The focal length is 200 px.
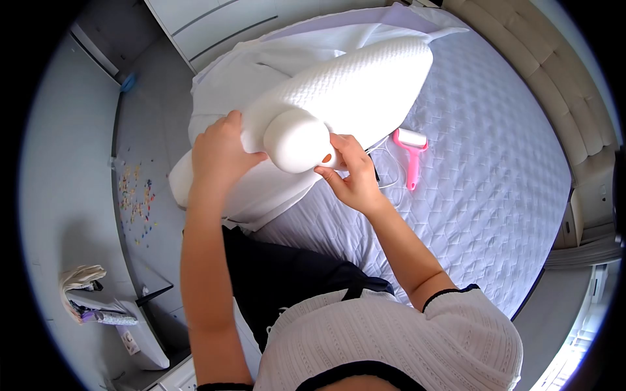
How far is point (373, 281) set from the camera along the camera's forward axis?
41.9cm

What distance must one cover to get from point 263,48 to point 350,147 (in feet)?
2.082

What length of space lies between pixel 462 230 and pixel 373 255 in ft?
1.051

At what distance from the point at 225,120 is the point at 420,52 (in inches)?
14.15

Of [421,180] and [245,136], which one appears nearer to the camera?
[245,136]

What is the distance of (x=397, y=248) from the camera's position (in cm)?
32.0

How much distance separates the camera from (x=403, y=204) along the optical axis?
0.550 meters

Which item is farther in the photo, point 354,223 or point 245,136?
point 354,223

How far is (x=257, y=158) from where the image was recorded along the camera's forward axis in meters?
0.287

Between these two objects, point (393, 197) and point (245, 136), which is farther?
point (393, 197)

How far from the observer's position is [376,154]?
0.587m

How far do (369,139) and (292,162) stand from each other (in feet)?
1.308

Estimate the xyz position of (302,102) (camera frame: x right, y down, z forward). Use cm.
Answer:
(-2.9, -13.1, 25.4)

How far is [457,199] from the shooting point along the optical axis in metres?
0.563

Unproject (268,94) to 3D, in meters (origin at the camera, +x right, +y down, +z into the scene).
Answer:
(-0.078, -0.147, 0.252)

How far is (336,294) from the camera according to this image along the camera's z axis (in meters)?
0.370

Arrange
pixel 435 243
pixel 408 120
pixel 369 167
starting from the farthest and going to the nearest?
pixel 408 120
pixel 435 243
pixel 369 167

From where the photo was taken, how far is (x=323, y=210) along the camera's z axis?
55.0cm

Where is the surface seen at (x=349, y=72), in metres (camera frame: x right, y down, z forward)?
(0.039, -0.187, 0.257)

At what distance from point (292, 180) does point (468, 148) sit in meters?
0.673

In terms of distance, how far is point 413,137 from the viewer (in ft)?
1.864

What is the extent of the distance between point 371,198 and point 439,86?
762 mm

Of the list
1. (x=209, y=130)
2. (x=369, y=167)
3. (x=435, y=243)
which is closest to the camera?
(x=209, y=130)
